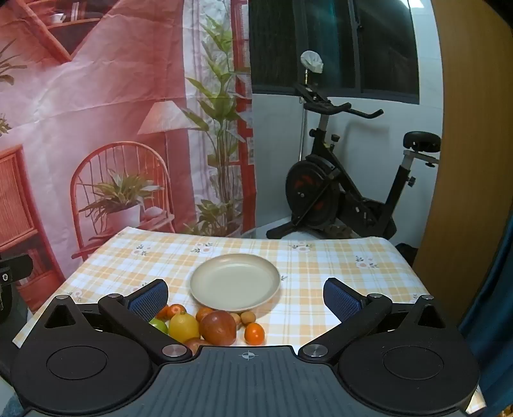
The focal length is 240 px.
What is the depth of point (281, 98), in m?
1.567
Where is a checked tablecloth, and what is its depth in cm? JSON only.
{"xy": [320, 273], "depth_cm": 54.3}
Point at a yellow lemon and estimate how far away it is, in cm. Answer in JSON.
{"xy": [183, 327], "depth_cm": 35.1}
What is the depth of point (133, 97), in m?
0.704
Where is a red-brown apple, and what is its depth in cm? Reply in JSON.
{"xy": [219, 327], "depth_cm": 34.8}
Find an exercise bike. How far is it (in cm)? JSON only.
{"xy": [336, 192], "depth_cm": 138.2}
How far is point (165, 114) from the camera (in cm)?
82.2
